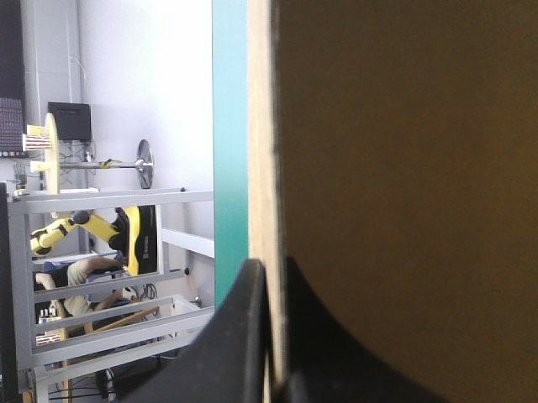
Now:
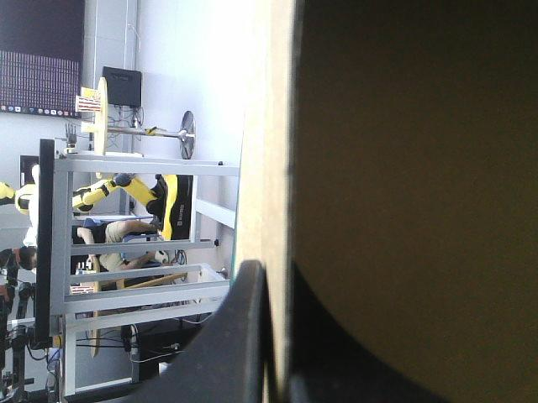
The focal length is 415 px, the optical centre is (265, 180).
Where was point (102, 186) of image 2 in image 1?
[60, 226]
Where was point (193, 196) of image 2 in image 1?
[158, 225]
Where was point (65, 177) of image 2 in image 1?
[21, 221]
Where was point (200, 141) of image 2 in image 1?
[159, 169]
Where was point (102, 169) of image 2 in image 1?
[58, 208]
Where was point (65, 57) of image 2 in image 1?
[6, 95]
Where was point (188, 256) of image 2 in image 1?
[158, 289]
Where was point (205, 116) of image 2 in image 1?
[162, 143]
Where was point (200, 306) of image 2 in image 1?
[177, 340]
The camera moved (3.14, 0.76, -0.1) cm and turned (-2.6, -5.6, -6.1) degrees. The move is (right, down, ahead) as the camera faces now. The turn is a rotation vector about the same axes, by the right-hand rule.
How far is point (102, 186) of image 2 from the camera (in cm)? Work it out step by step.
Match in image 1: (60, 226)
Lens distortion: small
With the camera's turn undone = (60, 226) rotated by (2.6, 5.6, 6.1) degrees = (106, 187)
Parallax in x = 106 − 102 = 4 px, too small to triangulate
Estimated depth ≈ 353.1 cm
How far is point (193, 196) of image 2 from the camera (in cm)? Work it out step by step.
Match in image 1: (158, 225)
Lens distortion: small
With the camera's turn undone = (158, 225) rotated by (2.6, 5.6, 6.1) degrees = (197, 196)
Parallax in x = 197 − 193 = 4 px, too small to triangulate
Estimated depth ≈ 340.0 cm
